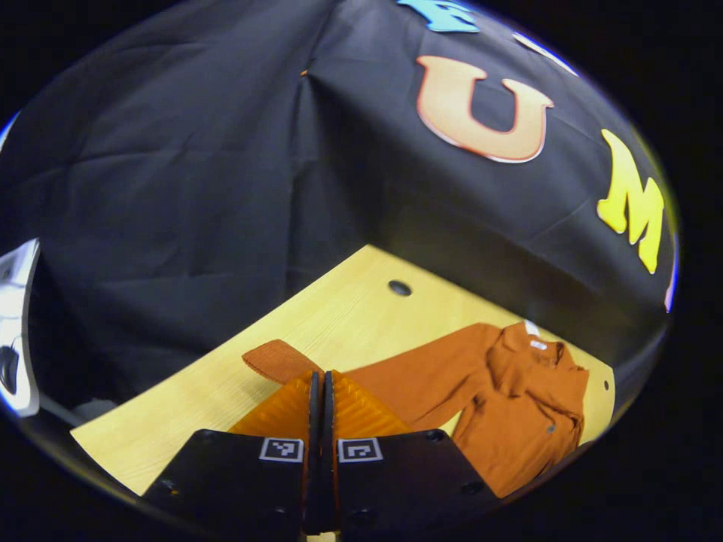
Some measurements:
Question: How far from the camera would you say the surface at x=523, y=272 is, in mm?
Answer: 423 mm

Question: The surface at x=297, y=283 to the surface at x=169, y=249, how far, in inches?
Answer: 13.5 in

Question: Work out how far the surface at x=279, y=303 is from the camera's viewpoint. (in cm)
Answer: 64.0 cm

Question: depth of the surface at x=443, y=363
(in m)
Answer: 0.302 m

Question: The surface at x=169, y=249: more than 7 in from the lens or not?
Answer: yes

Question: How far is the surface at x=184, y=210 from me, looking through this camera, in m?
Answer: 0.377 m

